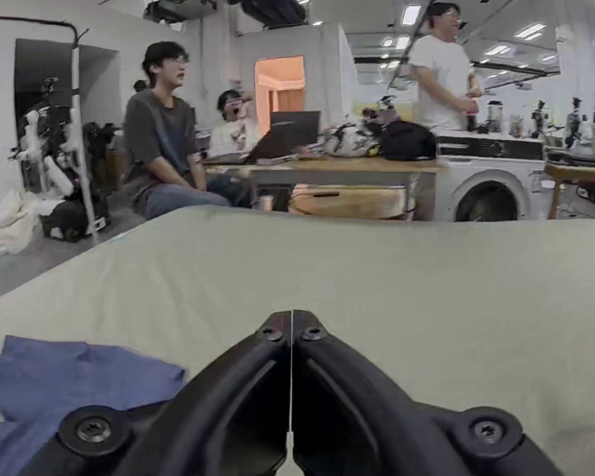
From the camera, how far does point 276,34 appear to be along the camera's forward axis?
5.029 metres

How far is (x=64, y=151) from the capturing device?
1.931 m

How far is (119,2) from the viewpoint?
3.568 m

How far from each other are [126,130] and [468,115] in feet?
6.255

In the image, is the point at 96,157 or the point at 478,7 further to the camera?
the point at 478,7

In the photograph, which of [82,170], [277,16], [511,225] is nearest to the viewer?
[511,225]

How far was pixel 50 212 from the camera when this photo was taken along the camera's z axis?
1879mm

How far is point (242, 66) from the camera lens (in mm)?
5381

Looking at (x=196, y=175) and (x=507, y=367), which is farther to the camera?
(x=196, y=175)

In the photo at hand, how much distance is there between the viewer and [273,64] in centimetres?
550.3

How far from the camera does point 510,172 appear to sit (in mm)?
1035

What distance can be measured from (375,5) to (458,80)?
7.480m

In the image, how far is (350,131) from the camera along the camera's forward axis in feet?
3.746

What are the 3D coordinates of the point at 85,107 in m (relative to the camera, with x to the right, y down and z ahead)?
(-3.700, -2.108, 3.640)

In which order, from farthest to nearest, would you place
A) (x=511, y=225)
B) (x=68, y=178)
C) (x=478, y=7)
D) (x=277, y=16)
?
(x=478, y=7) → (x=277, y=16) → (x=68, y=178) → (x=511, y=225)

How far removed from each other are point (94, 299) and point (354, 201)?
140.1 centimetres

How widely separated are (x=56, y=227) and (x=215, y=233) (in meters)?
2.128

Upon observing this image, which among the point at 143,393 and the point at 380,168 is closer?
the point at 143,393

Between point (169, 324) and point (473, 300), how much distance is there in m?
0.551

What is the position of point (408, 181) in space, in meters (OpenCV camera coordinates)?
(0.506, -0.242, 1.209)

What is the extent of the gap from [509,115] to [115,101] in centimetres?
497.0

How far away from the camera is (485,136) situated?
1.023 metres

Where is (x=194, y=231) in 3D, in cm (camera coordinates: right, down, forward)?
(-32.0, -1.4, 84.6)
